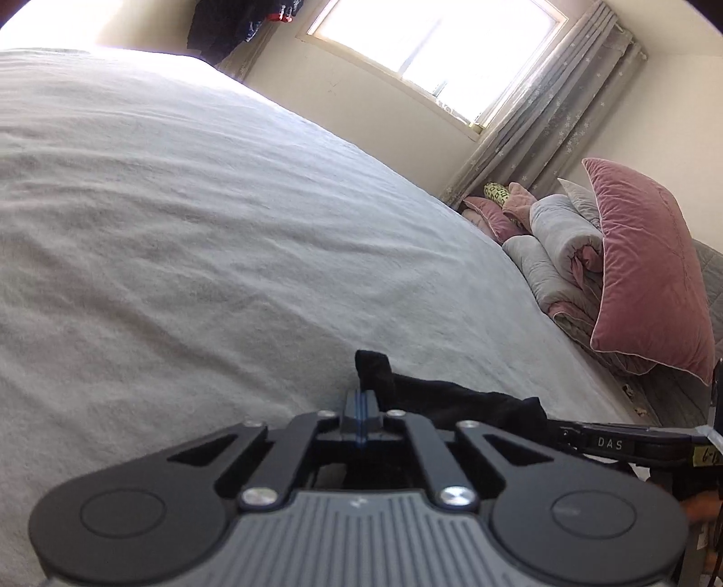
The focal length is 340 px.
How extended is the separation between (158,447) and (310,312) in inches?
4.80

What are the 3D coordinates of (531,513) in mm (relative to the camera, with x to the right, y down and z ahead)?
(32, 36, 50)

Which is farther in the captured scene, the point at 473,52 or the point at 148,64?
the point at 473,52

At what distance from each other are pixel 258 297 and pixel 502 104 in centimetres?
243.3

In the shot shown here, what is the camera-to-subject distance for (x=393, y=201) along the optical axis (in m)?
0.63

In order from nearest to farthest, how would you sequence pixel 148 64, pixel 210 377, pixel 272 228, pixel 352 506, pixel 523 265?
pixel 352 506, pixel 210 377, pixel 272 228, pixel 148 64, pixel 523 265

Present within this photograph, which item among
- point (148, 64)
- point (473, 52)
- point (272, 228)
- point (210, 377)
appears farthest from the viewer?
point (473, 52)

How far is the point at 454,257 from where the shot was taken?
56.6cm

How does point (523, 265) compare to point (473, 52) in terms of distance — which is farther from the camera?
point (473, 52)

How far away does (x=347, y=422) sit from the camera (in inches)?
4.11

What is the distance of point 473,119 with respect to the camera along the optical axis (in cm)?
200.3

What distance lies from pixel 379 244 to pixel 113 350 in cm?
30.3

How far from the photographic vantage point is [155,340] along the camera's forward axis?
118 mm

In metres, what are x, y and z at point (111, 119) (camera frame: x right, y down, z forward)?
(-0.261, -0.210, 0.236)

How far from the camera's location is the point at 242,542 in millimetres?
45

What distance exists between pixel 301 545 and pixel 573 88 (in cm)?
264.9

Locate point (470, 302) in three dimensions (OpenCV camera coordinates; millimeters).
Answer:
(140, -21, 412)

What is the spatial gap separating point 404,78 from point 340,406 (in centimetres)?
241.0

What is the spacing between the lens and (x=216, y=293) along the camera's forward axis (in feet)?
0.53

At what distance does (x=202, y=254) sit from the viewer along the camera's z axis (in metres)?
0.18

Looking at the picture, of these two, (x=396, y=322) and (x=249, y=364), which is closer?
(x=249, y=364)

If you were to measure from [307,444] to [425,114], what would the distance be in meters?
2.34

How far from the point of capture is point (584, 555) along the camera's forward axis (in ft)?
0.12
